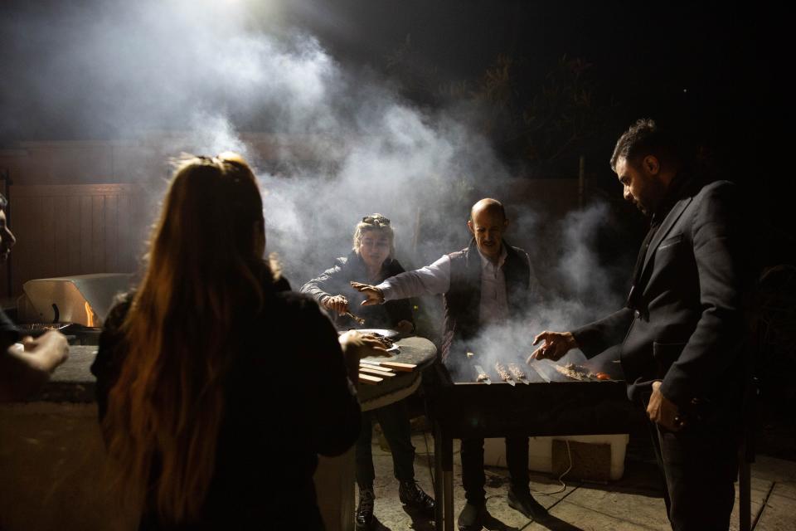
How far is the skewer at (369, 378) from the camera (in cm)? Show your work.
Opposite edges: (358, 375), (383, 380)
Actual size ≈ 12.8 cm
Apparent size = √((383 − 358)² + (380 − 375)²) = 25 px
Focal length ≈ 470 px
Distance from the camera = focal length × actual size / apparent size = 470 × 12.8 / 25 = 240.6 cm
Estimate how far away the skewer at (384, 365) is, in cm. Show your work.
Opposite edges: (360, 362), (415, 368)
Actual size ≈ 30.6 cm
Apparent size = √((415 − 360)² + (368 − 362)²) = 55 px
Distance from the camera = focal length × actual size / apparent size = 470 × 30.6 / 55 = 261.5 cm
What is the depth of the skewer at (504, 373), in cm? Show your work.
Opposite edges: (497, 361), (514, 386)
Actual size ≈ 23.9 cm
Apparent size = √((514 − 497)² + (386 − 361)²) = 30 px
Distance from the camera = focal length × actual size / apparent size = 470 × 23.9 / 30 = 374.4 cm
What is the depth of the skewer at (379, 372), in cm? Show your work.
Opposite edges: (358, 370), (395, 374)
Actual size ≈ 19.7 cm
Apparent size = √((395 − 358)² + (374 − 370)²) = 37 px
Distance from the camera = focal length × actual size / apparent size = 470 × 19.7 / 37 = 250.2 cm
